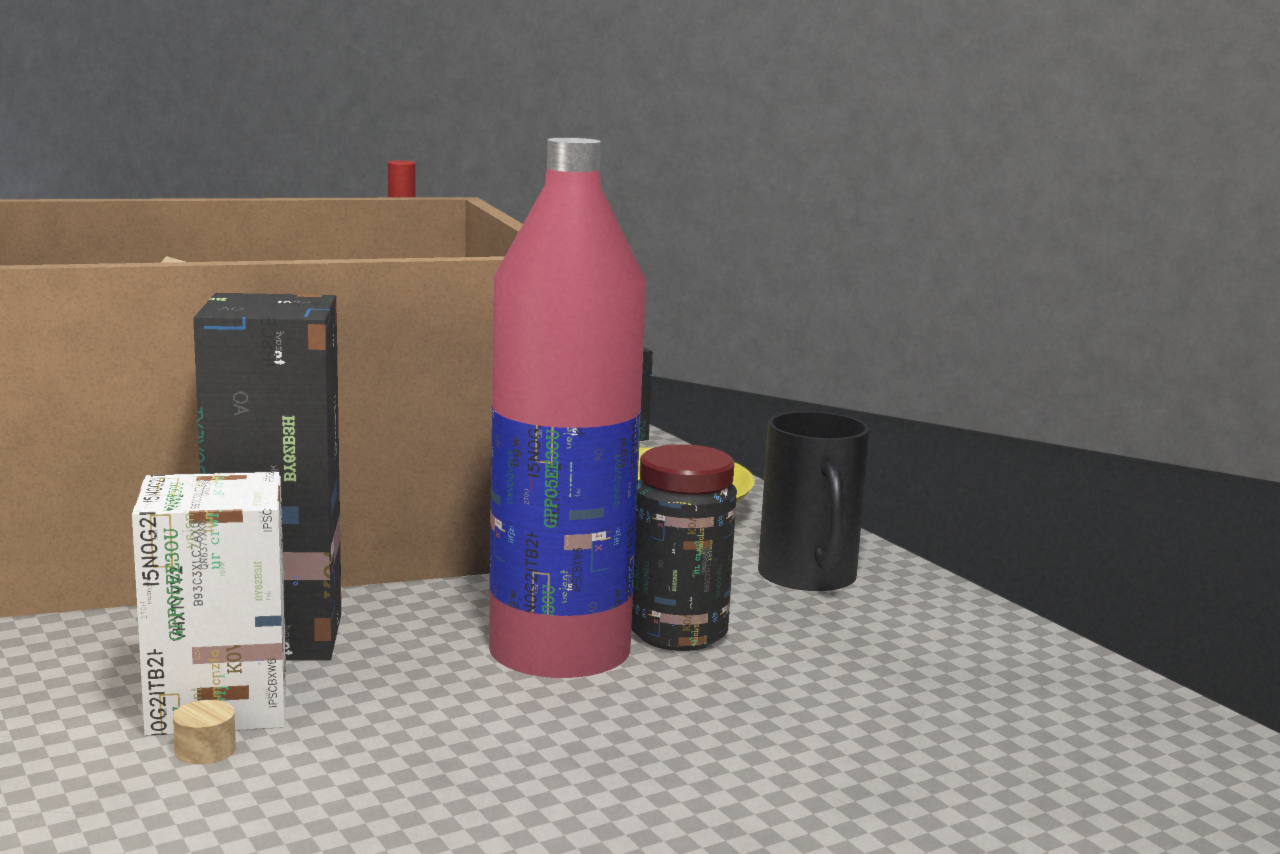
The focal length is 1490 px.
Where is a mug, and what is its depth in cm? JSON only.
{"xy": [813, 500], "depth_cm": 101.4}
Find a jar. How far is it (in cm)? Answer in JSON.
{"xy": [683, 547], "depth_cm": 90.3}
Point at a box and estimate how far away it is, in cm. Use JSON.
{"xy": [283, 431], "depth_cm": 85.2}
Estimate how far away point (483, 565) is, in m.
1.033
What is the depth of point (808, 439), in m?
1.003
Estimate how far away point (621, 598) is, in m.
0.892
